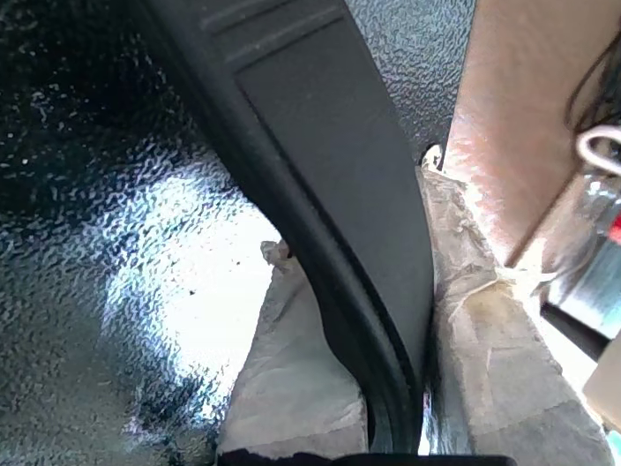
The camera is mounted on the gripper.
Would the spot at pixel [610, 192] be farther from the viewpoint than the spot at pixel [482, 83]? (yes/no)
yes
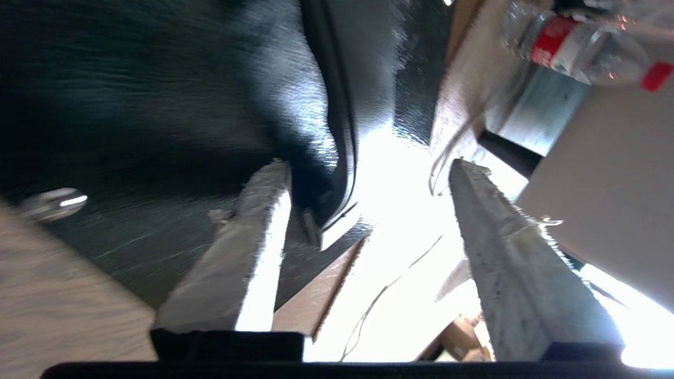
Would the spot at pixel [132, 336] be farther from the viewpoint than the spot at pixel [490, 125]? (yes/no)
no
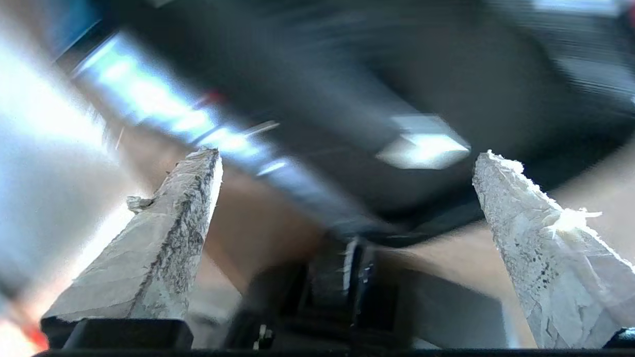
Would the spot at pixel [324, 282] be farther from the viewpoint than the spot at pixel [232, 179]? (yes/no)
no
